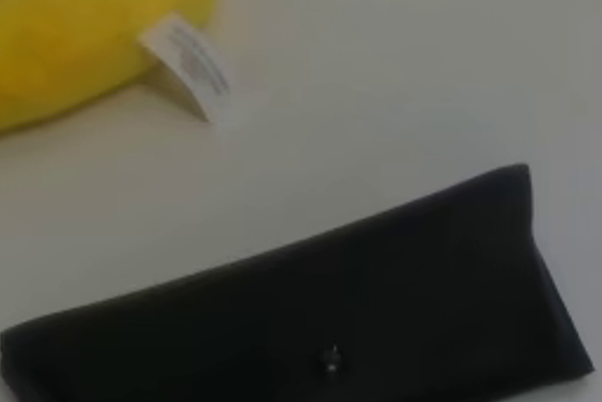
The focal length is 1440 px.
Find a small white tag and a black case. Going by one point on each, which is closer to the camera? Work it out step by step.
Small white tag: pixel (175, 41), depth ~ 48.4 cm
Black case: pixel (175, 396), depth ~ 42.1 cm
Depths: 42.1 < 48.4
Answer: black case
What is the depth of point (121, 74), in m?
0.48
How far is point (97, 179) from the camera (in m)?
0.48
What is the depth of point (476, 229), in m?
0.46
